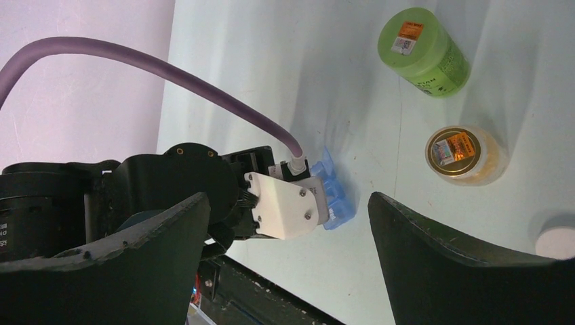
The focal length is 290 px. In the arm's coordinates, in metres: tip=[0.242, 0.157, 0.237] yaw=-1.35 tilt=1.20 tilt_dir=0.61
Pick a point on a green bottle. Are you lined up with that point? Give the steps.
Green bottle: at (418, 50)
Where the gripper would land if lowered straight down: (434, 203)
Gap right in the picture ≈ 0.031 m (as if seen from straight overhead; perspective puts the point's pixel left of the landing spot)
Gap up in the picture ≈ 0.117 m
Picture right, in the arm's axes = (cos(yaw), sin(yaw)) = (cos(-1.35), sin(-1.35)) = (0.219, -0.976)
Picture up, in the arm's axes = (-sin(yaw), cos(yaw)) = (0.976, 0.219)
Move = gap right × picture right + gap up × picture up = 0.031 × (0.219, -0.976) + 0.117 × (0.976, 0.219) = (0.121, -0.005) m
Target = tip + move = (0.242, 0.157) + (0.121, -0.005) = (0.363, 0.152) m
Length of the move = √(0.121² + (-0.005)²) = 0.121 m
Lined up (within 0.02 m)? 0.121 ≥ 0.02, so no
